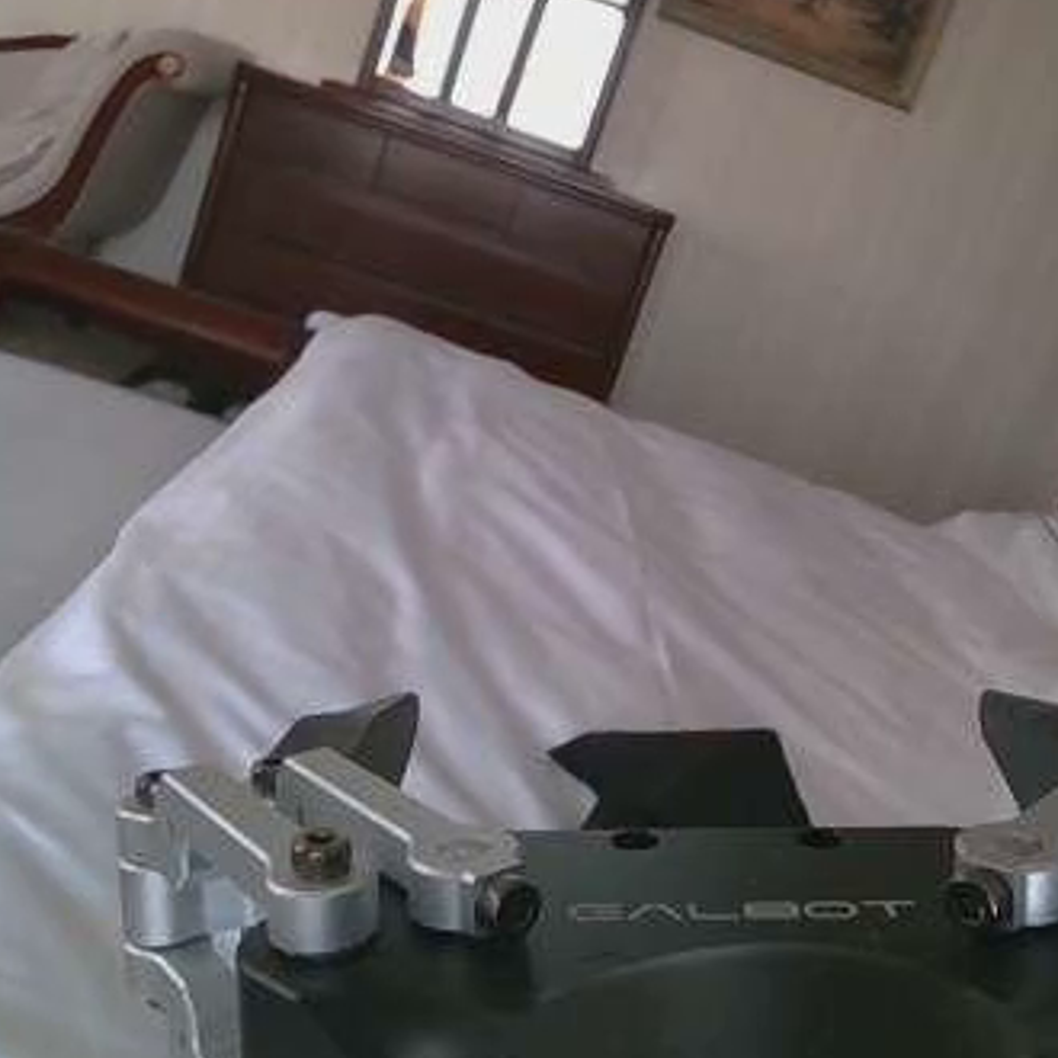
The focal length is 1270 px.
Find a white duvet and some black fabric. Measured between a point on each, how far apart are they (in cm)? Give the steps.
White duvet: at (431, 524), depth ≈ 109.9 cm
Black fabric: at (674, 780), depth ≈ 71.6 cm
Offset in the image plane ≈ 23.1 cm
Depth offset = 109.9 − 71.6 = 38.3 cm
Total distance = √(offset in the image plane² + depth offset²) = √(23.1² + 38.3²) = 44.7 cm
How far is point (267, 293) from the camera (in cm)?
321.5
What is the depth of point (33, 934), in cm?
45.9
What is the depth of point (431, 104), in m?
3.577
